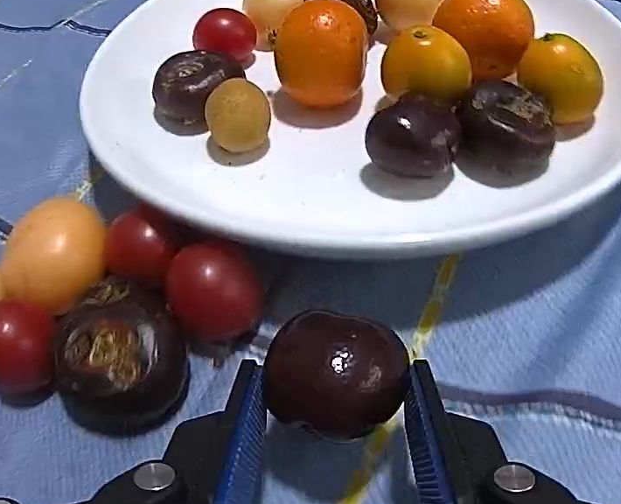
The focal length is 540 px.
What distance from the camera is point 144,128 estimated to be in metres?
0.22

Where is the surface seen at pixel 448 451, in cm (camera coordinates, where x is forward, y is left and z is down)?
(8.6, -2.3, 3.4)

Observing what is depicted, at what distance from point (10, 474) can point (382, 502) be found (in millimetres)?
114

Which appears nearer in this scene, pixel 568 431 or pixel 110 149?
pixel 568 431

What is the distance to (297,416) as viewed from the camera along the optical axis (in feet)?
0.37

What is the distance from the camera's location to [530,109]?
185 millimetres

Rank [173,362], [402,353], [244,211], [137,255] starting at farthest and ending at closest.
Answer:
[244,211], [137,255], [173,362], [402,353]

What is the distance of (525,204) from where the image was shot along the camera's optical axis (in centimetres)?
17.8

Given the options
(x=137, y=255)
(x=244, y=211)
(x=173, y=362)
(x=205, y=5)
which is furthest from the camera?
(x=205, y=5)

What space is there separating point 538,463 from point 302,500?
64 millimetres

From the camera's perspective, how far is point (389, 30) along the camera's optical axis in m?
0.26

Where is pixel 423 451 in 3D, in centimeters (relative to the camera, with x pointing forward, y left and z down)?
(9.4, -2.1, 3.7)

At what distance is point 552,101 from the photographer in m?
0.20

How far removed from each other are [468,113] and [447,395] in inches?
4.00

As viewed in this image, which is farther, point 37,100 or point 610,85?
point 37,100

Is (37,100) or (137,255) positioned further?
(37,100)

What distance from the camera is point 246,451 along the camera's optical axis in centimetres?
9.5

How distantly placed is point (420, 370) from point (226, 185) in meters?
0.12

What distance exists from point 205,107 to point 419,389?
0.515ft

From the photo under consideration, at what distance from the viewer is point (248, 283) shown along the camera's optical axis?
158 mm

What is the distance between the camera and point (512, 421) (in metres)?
0.14

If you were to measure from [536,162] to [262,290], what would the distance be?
107 mm

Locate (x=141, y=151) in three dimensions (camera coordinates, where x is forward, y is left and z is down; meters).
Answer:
(0.206, 0.068, -0.040)
